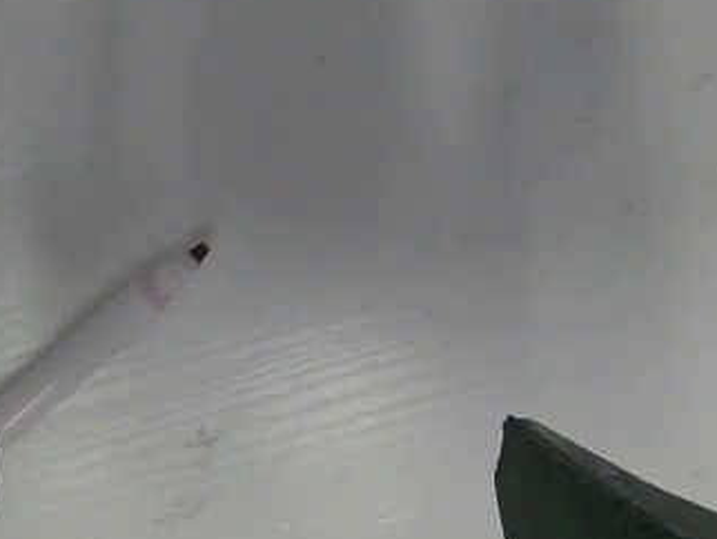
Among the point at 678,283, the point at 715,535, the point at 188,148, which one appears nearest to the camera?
the point at 715,535

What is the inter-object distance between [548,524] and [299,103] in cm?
9.1

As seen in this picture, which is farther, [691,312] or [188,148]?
[691,312]

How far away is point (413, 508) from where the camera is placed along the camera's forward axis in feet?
0.674

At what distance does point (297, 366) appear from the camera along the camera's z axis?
0.190 metres

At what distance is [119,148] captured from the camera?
0.557ft

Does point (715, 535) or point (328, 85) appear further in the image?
point (328, 85)

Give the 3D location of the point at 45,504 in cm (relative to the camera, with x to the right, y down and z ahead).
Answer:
(-7.3, 5.5, 19.3)

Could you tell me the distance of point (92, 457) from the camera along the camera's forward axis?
190 millimetres

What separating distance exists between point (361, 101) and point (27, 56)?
2.54 inches

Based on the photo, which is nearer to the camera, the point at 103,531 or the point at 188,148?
the point at 188,148

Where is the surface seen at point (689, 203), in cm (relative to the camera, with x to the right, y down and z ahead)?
(6.7, -1.3, 19.0)

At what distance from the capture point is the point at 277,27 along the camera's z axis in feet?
0.548

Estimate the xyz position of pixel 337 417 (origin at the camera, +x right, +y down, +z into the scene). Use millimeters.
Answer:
(-5, 33, 195)

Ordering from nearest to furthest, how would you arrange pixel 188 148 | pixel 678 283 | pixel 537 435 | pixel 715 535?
1. pixel 715 535
2. pixel 537 435
3. pixel 188 148
4. pixel 678 283

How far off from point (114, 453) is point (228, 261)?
0.172 feet

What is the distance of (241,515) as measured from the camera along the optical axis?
200 millimetres

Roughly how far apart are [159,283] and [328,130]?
47 millimetres

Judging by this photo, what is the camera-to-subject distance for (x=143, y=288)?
0.179m

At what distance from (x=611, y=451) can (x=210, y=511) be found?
9.3 centimetres

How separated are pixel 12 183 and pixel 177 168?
0.033 metres

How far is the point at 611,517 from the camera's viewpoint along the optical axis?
104mm

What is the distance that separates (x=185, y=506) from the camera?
0.647ft
